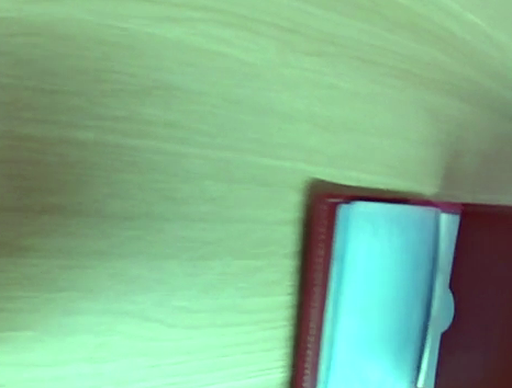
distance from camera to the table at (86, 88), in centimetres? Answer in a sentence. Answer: I'd estimate 13.6 cm.
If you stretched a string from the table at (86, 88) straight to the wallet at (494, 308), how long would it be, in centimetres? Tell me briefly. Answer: Estimated: 18.6 cm.
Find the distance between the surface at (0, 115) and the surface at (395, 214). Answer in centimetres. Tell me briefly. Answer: Straight line: 16.1 cm.
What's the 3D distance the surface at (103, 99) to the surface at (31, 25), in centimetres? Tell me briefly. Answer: About 3.5 cm, straight-line.
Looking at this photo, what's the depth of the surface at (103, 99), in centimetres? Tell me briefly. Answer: 13.9 cm.
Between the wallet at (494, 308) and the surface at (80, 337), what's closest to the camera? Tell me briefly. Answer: Looks like the surface at (80, 337).
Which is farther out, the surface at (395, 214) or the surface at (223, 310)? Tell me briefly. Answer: The surface at (395, 214), I'd say.
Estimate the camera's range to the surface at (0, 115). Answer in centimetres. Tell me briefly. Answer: Close to 12.2 cm.
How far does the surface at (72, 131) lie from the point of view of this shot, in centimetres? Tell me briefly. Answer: About 13.5 cm.
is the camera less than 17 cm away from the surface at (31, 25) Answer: yes
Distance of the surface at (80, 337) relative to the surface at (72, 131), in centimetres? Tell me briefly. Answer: Best guess: 6.7 cm.
